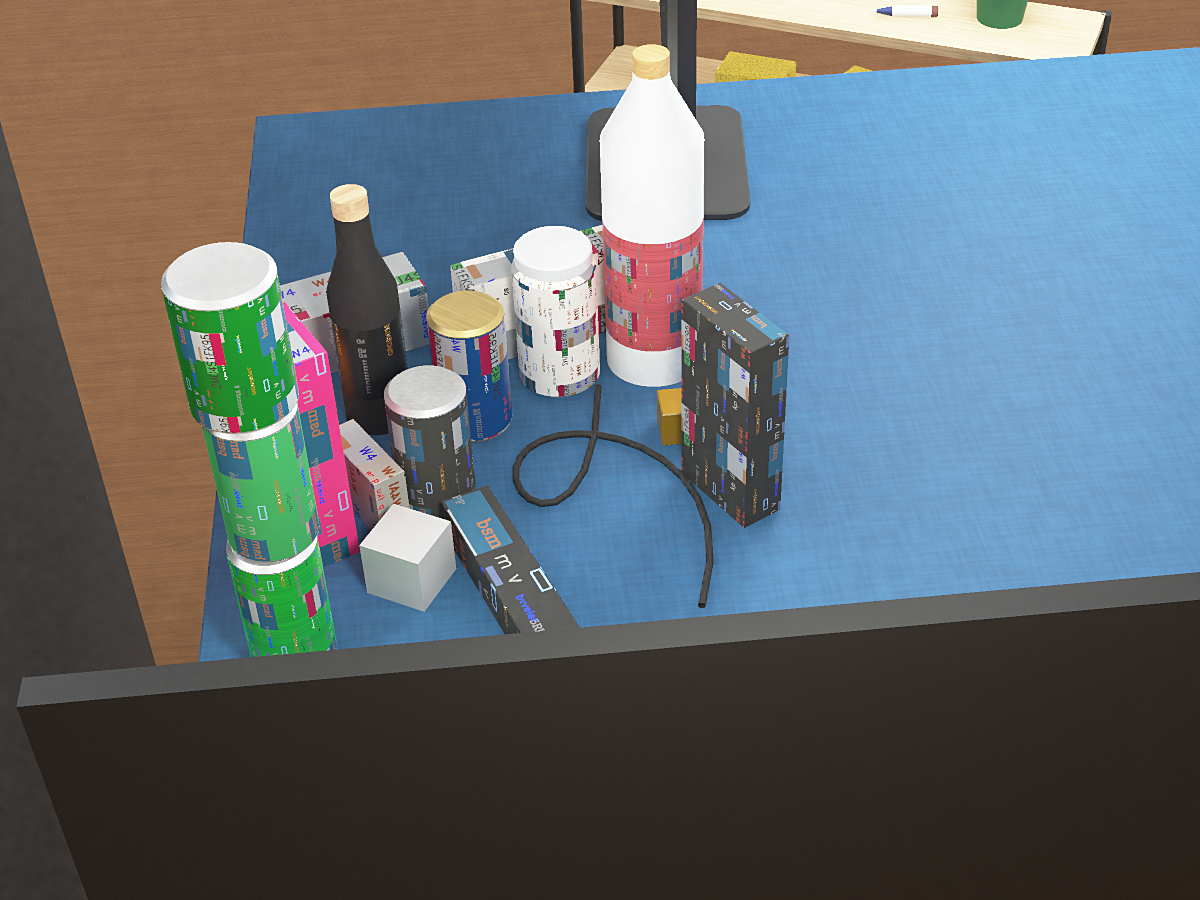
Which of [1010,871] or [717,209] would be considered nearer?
[1010,871]

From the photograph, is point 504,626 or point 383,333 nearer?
point 504,626

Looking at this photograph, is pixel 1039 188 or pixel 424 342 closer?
pixel 424 342

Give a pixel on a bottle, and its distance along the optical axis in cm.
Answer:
[650,222], 147.3 cm

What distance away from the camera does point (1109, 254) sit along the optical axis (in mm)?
1726

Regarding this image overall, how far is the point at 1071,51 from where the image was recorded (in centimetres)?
224.9

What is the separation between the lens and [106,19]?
13.777ft

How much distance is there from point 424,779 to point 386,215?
0.96 meters

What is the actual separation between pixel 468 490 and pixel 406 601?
0.12 meters

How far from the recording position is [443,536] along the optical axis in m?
1.38

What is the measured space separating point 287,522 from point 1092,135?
3.543 ft

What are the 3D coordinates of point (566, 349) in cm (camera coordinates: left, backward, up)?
(2.9, -153.8, 8.8)

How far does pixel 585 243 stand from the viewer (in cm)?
151.2

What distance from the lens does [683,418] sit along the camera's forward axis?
4.773 ft

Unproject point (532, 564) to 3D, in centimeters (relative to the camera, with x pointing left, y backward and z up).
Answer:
(5.3, -136.5, -8.9)

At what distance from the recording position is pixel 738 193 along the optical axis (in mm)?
1811

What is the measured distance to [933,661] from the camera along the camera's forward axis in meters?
0.94

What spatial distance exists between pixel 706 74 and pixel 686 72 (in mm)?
809
